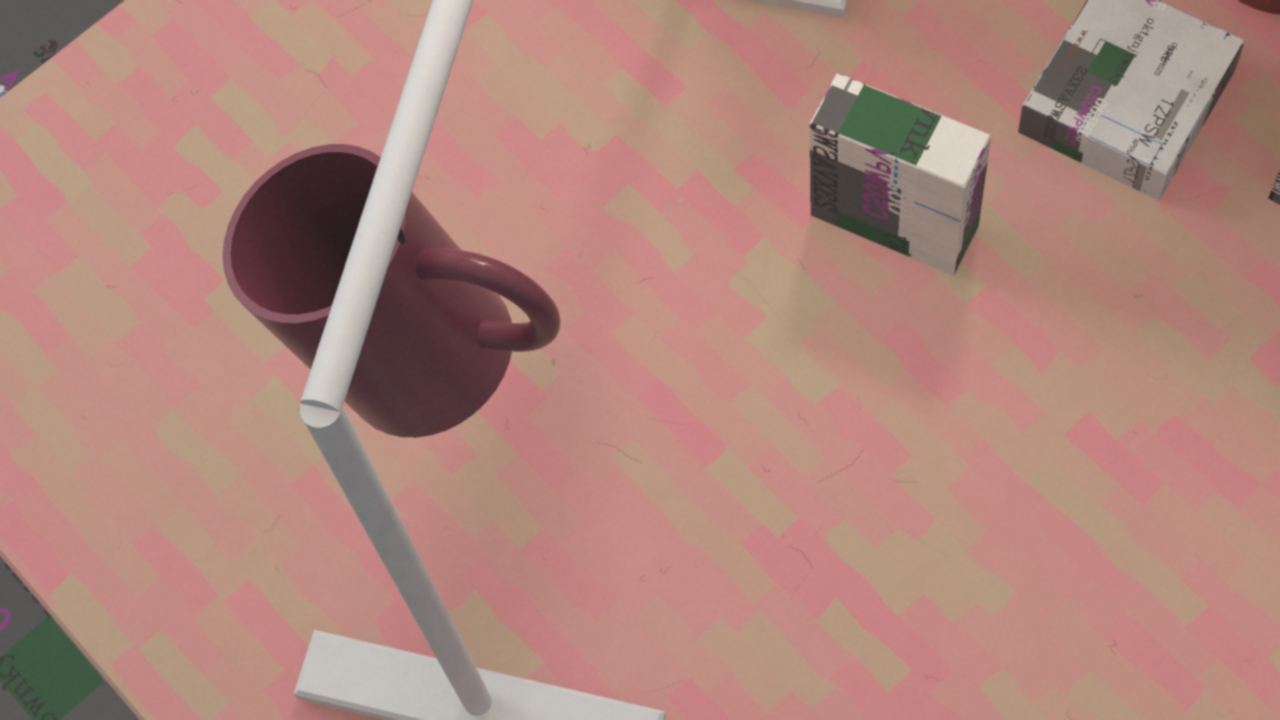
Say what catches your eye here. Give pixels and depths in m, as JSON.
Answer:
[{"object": "box", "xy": [1131, 90], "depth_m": 1.095}]

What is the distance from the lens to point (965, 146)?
1.019 meters

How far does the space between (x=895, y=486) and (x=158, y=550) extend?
0.335 meters

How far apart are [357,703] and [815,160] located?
0.314 metres

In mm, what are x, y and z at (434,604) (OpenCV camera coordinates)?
(-76, 91, 876)

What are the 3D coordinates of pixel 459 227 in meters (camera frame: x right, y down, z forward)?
(-0.086, -0.063, 1.124)

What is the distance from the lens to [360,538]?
1.066 metres

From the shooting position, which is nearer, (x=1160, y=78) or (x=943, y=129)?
(x=943, y=129)

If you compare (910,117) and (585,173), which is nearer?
(910,117)

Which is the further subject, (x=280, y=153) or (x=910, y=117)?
(x=280, y=153)

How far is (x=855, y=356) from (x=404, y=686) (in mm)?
254

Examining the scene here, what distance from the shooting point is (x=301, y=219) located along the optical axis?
803mm

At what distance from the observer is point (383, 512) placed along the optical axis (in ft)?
2.550

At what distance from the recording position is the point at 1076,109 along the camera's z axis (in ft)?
3.587

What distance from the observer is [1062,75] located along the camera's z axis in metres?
1.101

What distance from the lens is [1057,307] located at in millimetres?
1086

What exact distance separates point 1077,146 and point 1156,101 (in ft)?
0.135

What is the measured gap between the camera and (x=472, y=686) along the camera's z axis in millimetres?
979
